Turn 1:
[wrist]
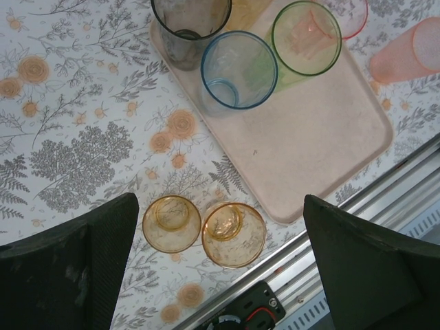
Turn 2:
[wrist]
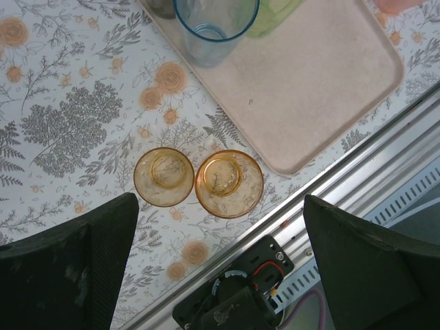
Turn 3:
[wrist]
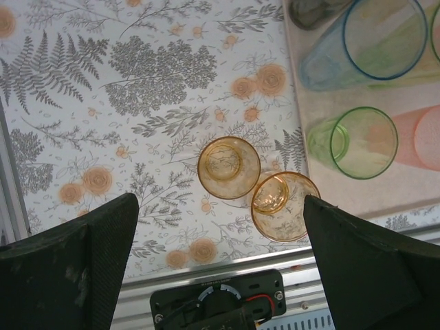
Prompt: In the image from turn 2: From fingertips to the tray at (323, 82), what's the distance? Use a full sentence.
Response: The Euclidean distance from the gripper fingertips to the tray at (323, 82) is 13.5 in.

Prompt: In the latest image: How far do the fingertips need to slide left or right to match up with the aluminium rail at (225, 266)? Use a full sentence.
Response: For the fingers to line up with the aluminium rail at (225, 266), the hand should shift 0.4 in to the right.

